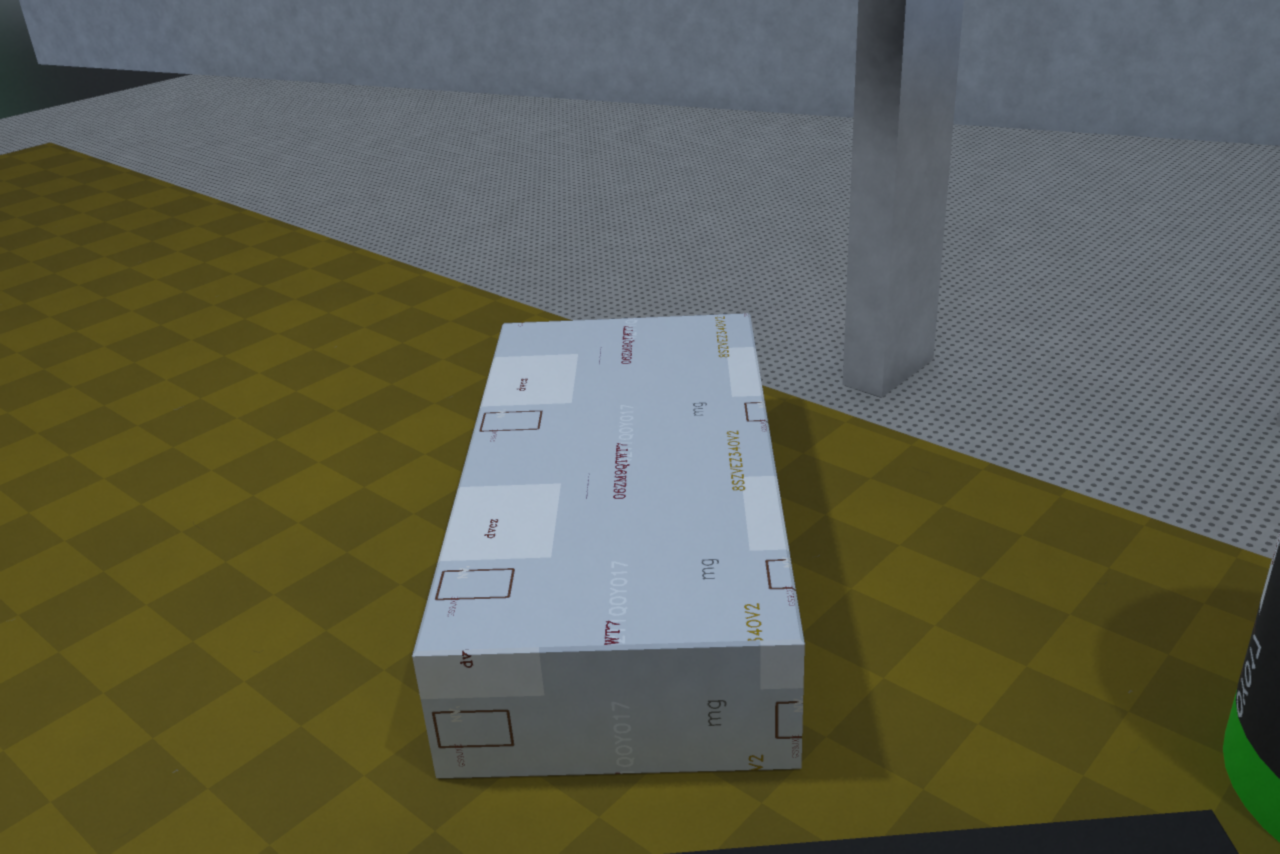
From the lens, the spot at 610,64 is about 13 feet away.
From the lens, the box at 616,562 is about 1 foot away.
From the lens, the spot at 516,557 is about 1 foot away.
